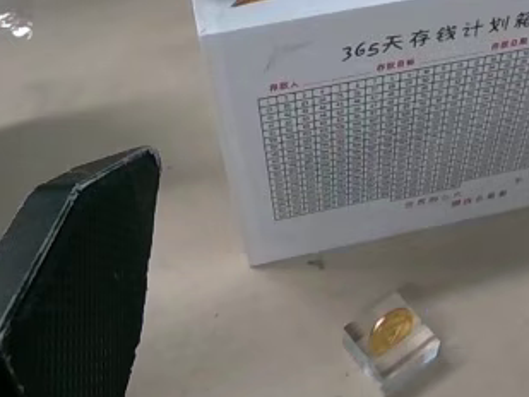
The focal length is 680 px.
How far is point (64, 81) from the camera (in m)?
0.409
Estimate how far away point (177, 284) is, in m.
0.313
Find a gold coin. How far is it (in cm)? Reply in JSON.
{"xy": [392, 329], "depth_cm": 27.7}
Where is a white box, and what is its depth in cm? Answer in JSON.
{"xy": [415, 40], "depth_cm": 24.0}
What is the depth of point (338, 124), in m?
0.259
